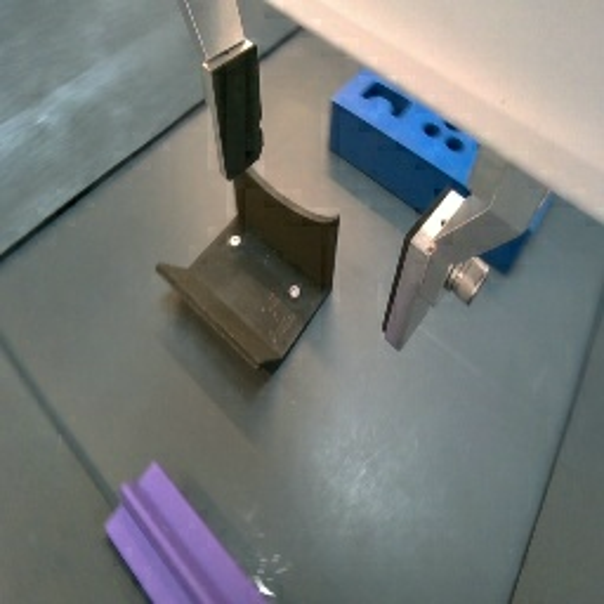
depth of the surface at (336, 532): 0.263 m
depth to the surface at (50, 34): 0.396 m
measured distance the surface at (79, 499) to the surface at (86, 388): 0.078 m
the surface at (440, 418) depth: 0.300 m
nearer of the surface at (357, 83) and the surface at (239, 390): the surface at (239, 390)
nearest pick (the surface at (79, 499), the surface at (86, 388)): the surface at (79, 499)
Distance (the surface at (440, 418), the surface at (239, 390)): 0.166 m
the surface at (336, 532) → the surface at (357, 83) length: 0.355 m
